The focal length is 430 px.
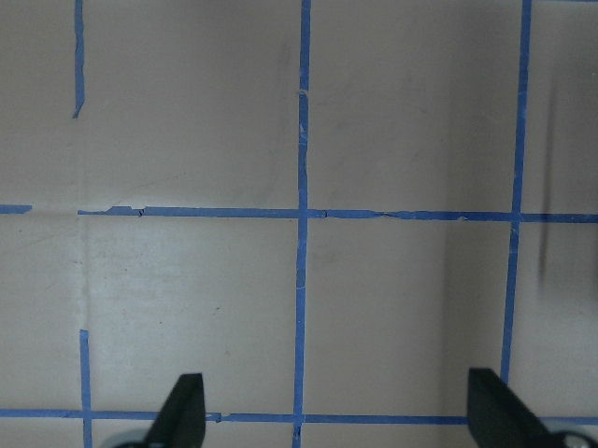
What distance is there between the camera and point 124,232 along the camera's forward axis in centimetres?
47.9

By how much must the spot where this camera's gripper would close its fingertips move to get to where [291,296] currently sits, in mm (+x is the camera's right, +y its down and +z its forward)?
(-25, 25, 327)

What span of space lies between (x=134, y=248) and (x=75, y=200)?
8.3 centimetres

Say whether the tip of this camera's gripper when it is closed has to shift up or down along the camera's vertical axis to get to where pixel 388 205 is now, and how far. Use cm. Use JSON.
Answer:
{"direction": "up", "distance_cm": 7.7}

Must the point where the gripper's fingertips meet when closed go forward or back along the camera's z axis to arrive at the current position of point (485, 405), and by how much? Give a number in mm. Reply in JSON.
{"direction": "back", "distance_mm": 28}

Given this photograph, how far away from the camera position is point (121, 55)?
462 mm

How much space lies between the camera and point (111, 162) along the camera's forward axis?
0.472 metres

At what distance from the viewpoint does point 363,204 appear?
477mm

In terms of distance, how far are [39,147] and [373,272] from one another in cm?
39.1

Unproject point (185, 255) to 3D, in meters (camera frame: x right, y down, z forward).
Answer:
(-0.133, 0.038, 0.482)

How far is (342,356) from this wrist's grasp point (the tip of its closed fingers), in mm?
348

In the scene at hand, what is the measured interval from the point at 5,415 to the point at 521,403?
22.97 inches

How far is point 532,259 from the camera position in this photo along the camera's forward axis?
0.483 metres

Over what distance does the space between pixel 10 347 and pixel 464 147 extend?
559 millimetres

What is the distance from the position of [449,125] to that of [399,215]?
0.111 meters

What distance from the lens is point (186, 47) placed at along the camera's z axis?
18.16 inches

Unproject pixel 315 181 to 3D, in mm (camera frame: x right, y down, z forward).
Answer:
(12, -44, 475)

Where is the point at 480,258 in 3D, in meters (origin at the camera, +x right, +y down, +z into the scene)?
(0.197, 0.041, 0.483)

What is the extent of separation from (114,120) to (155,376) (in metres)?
0.291

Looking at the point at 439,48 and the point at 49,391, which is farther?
the point at 49,391

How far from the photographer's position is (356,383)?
49.6 centimetres

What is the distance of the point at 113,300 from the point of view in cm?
48.6

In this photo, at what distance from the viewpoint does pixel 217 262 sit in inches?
19.00
